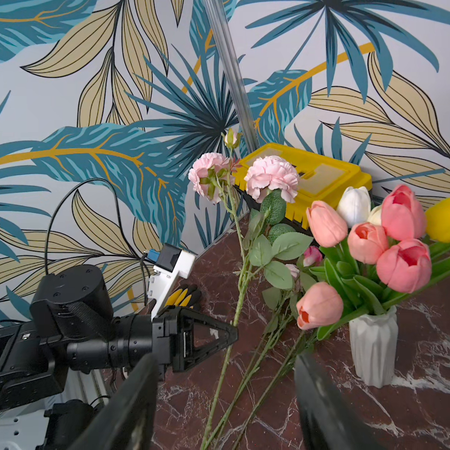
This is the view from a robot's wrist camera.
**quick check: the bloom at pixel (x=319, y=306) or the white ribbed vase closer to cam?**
Looks like the bloom.

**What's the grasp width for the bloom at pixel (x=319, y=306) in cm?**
Probably around 3.9 centimetres.

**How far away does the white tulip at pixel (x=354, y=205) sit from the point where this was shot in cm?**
Depth: 26.6 centimetres.

